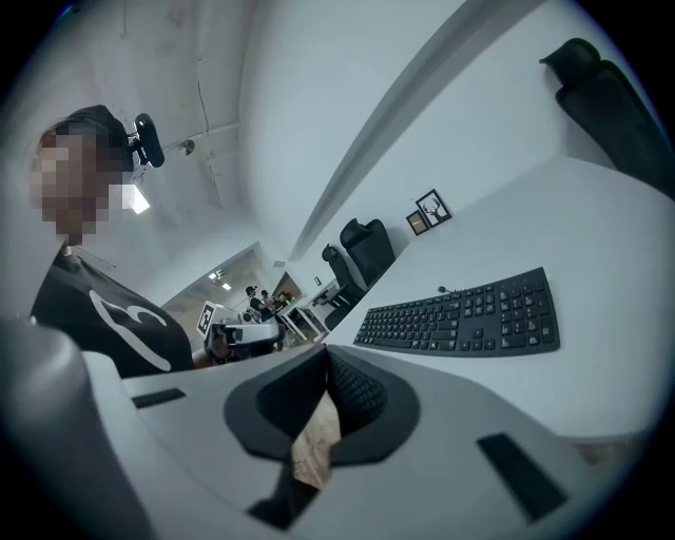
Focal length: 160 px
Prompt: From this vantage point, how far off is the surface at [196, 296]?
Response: 397.2cm.

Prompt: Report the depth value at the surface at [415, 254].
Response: 76.9cm.

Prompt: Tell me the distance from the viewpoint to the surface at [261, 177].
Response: 179.3cm.

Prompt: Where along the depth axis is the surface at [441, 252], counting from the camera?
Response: 54.9cm.

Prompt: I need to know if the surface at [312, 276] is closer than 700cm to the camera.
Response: Yep.

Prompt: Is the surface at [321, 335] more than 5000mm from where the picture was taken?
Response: Nope.

